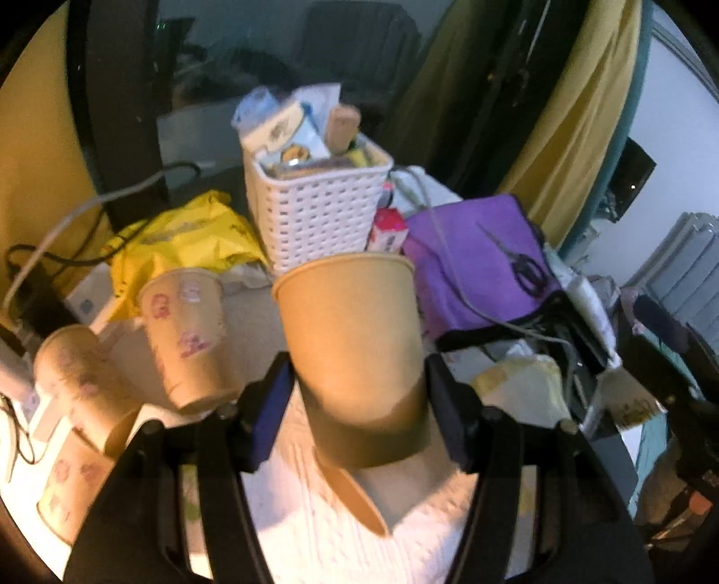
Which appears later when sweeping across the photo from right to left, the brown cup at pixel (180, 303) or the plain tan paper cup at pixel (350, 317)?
the brown cup
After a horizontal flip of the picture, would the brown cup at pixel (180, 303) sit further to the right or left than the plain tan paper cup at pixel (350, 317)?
right
